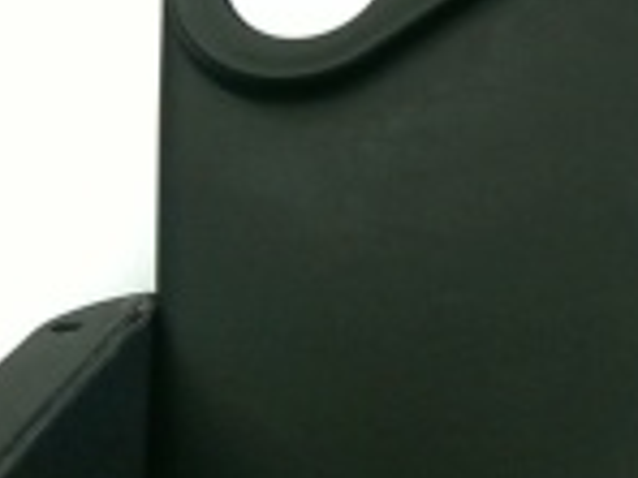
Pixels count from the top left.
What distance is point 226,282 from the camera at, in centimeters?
About 9.2 centimeters
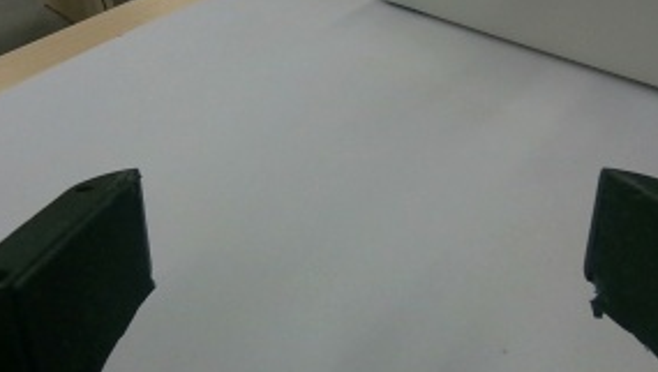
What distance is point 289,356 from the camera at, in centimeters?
About 20.3 centimeters
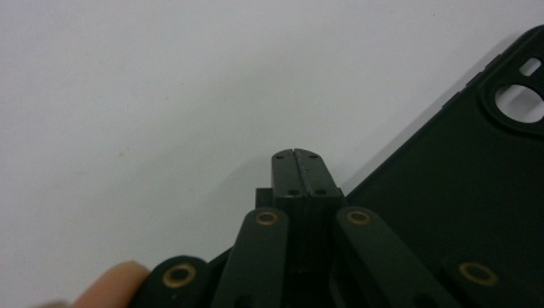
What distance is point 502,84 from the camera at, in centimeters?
About 10.4 centimeters
